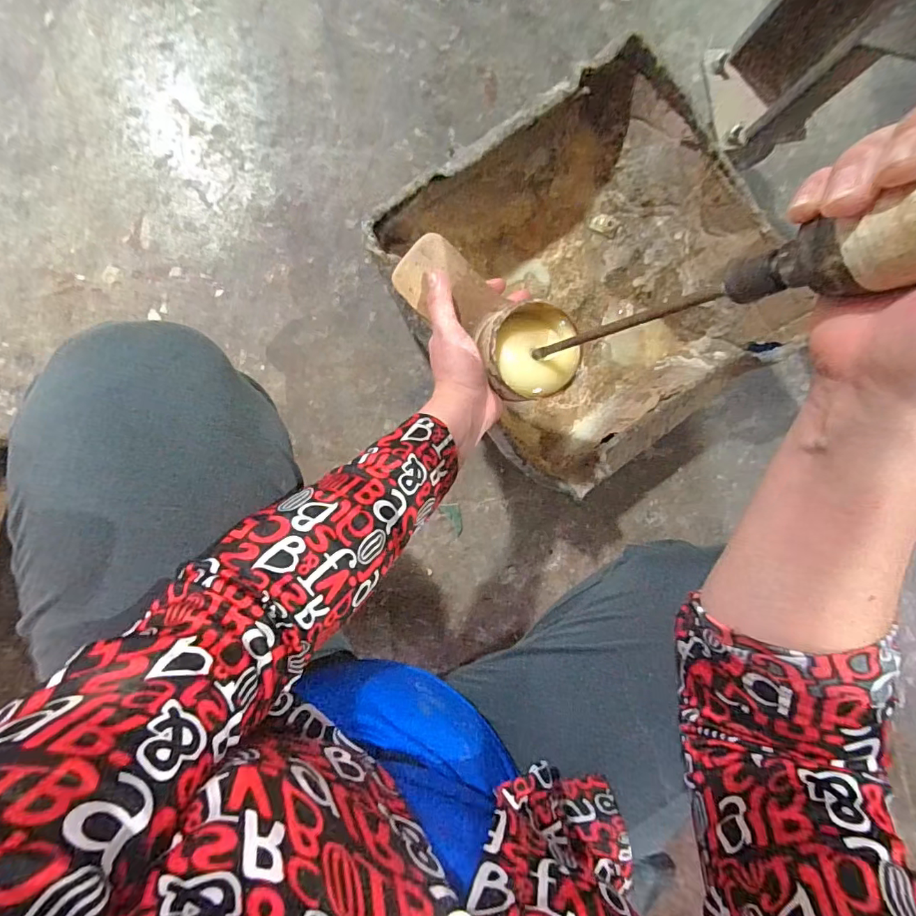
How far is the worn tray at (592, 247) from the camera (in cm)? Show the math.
Edge pixels: (493, 440), (783, 237)
Real span ≈ 41.3 cm
Apparent span = √((783 − 493)² + (440 − 237)²) = 354 px
Focal length ≈ 490 px
Distance = focal length × real span / apparent span = 490 × 41.3 / 354 = 57.2 cm
